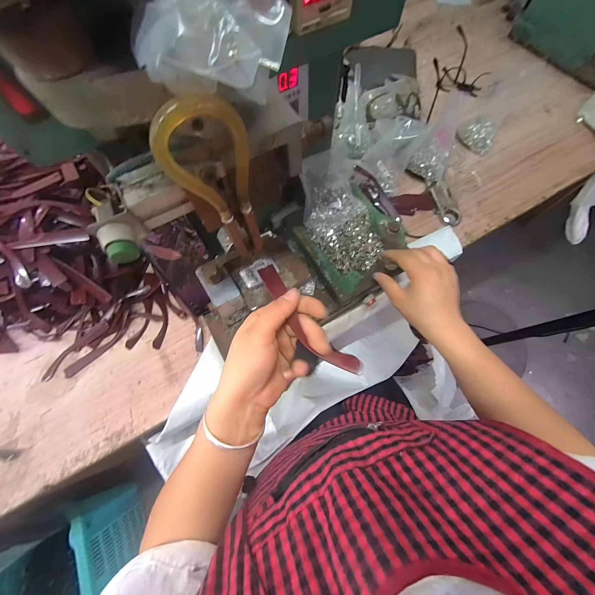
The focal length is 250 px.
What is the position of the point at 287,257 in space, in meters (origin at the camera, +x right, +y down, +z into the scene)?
(-0.012, -0.047, 0.301)

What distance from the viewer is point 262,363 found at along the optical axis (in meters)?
0.22

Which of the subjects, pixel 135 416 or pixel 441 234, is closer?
pixel 135 416

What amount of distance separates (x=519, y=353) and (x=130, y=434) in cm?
155.4

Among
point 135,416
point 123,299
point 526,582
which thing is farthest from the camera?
point 123,299

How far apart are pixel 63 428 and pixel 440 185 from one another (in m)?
0.83

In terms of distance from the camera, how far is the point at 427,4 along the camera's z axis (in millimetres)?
812

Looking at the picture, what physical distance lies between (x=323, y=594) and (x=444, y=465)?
0.13m

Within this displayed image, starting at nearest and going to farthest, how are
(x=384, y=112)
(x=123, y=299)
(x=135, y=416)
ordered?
(x=135, y=416) < (x=123, y=299) < (x=384, y=112)

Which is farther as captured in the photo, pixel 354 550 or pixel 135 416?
pixel 135 416

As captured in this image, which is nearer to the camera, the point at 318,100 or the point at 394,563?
the point at 394,563

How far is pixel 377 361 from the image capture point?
0.60m

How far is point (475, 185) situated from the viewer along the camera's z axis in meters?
0.56

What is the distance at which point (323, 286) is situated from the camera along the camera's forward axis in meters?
0.43

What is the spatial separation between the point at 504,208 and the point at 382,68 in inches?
20.29

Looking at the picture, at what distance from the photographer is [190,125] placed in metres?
0.14

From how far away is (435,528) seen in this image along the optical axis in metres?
0.17

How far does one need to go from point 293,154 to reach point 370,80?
71.9 cm

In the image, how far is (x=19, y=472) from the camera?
38.8 centimetres

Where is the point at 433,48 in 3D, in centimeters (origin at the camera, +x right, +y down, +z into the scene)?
(39.8, -73.2, 74.5)

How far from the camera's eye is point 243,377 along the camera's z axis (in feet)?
0.71

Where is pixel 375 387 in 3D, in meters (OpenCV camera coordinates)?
(0.168, 0.195, 0.549)

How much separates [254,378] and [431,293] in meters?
0.24
